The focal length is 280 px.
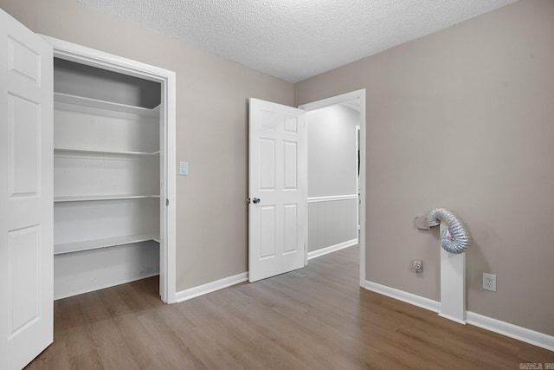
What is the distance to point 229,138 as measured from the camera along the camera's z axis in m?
3.11

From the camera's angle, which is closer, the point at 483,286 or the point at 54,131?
the point at 483,286

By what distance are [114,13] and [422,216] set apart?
10.4 ft

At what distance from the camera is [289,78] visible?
3641mm

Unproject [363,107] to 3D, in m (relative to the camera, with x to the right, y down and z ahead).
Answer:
(0.94, -0.85, 3.04)

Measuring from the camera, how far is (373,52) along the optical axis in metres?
2.89

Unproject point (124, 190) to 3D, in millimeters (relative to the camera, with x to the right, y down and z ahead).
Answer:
(-1729, 59, 3141)

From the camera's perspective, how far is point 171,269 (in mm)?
2629

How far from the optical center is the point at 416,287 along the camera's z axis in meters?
2.62

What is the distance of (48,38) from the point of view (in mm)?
1991

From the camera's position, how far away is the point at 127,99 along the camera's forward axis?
3158mm

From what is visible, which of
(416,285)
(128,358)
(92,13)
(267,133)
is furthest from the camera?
(267,133)

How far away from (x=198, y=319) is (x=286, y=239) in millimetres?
1464

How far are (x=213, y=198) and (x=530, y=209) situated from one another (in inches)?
106

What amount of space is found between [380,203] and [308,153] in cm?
166

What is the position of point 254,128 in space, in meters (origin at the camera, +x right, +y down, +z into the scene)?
(-0.26, -0.63, 3.12)

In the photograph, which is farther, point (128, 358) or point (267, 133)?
point (267, 133)

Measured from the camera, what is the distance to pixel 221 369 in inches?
66.9

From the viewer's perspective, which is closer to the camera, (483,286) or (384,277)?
(483,286)

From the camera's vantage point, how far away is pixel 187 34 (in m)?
2.56

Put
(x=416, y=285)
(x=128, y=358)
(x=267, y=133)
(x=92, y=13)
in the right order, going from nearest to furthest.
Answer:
(x=128, y=358) → (x=92, y=13) → (x=416, y=285) → (x=267, y=133)

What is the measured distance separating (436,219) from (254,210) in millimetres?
1807

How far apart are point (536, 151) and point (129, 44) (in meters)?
3.31
